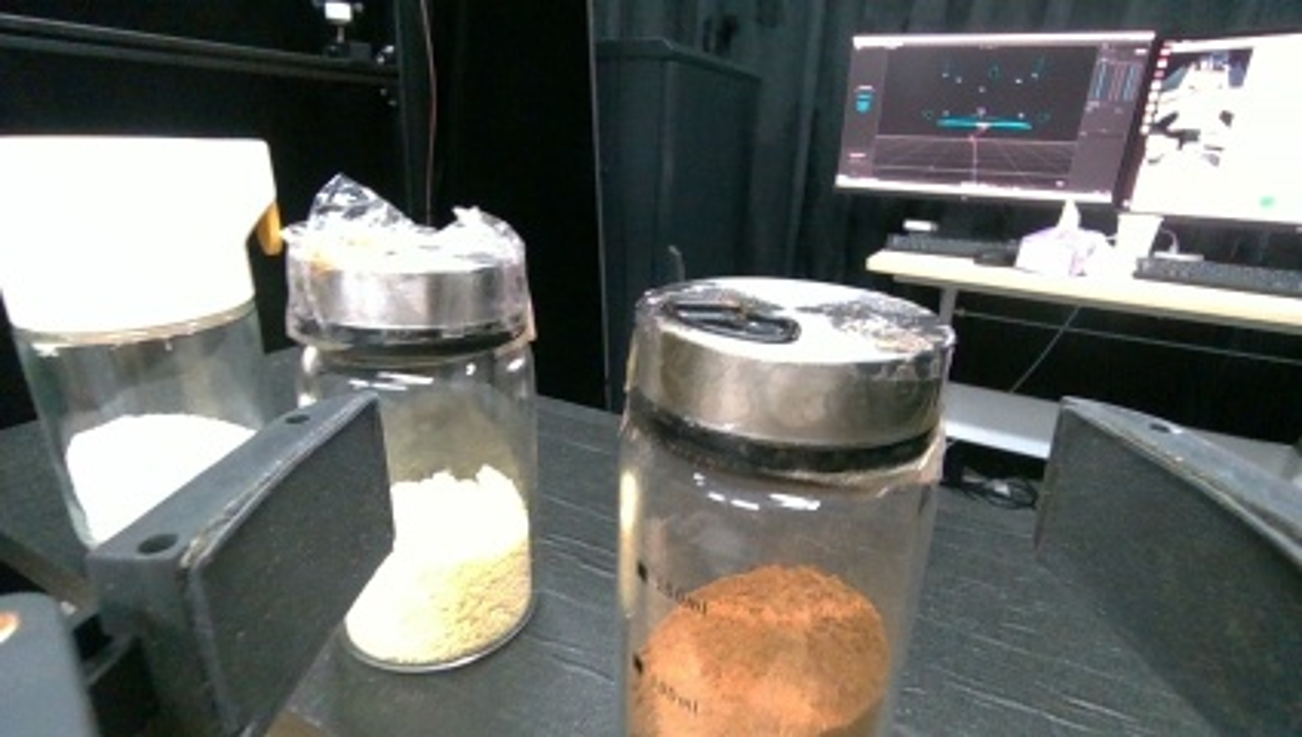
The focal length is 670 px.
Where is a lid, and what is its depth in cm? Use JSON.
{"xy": [784, 360], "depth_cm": 9.5}
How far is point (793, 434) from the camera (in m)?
0.097
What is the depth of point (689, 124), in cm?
155.5
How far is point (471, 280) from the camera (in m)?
0.148
